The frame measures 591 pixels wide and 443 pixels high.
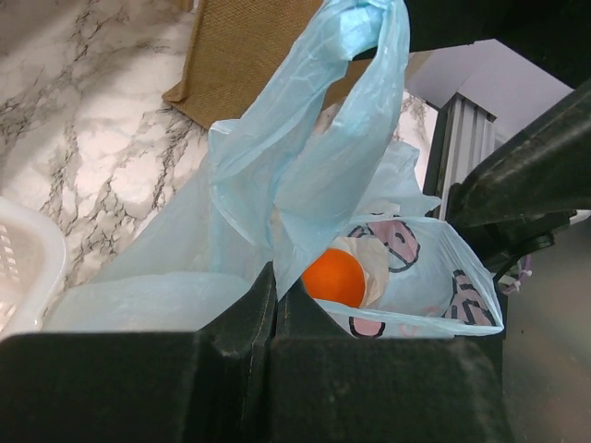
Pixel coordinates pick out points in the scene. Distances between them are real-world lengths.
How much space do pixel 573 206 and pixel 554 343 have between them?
55.0cm

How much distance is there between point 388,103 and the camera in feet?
0.285

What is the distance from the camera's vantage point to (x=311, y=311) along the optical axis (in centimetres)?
9.3

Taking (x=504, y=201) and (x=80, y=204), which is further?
(x=80, y=204)

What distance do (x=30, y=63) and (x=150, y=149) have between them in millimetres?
160

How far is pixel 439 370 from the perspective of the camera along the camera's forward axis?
3.1cm

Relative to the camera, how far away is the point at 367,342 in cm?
3.3

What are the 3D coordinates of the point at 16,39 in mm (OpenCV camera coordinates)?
(-314, -208, 399)

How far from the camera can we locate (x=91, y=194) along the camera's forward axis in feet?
1.178

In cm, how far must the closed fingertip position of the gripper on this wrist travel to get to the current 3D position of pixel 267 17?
27.7

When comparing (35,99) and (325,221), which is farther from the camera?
(35,99)

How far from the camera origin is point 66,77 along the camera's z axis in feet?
1.317

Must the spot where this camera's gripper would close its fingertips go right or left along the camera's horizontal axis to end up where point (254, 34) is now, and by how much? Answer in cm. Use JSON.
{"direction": "left", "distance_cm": 3.6}

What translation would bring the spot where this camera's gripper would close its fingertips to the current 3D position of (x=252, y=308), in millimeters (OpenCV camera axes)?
(-6, 3, -54)

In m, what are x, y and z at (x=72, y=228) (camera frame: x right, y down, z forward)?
(-0.214, 0.002, 0.340)

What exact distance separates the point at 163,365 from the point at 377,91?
75 mm

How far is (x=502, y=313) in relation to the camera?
491 millimetres

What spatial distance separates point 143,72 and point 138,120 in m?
0.075

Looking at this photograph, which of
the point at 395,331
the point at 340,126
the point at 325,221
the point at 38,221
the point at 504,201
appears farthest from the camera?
the point at 38,221

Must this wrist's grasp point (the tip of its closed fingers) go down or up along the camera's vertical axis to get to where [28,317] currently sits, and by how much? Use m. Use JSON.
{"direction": "down", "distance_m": 0.035}

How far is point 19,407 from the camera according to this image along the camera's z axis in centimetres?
3.0

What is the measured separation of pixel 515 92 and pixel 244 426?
2.427ft

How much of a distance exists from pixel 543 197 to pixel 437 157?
0.559 meters

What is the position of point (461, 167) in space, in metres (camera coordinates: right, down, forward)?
(0.269, -0.096, 0.592)

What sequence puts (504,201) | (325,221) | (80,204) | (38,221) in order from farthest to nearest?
1. (80,204)
2. (38,221)
3. (325,221)
4. (504,201)

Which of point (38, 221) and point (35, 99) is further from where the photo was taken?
point (35, 99)

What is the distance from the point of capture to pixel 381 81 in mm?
84
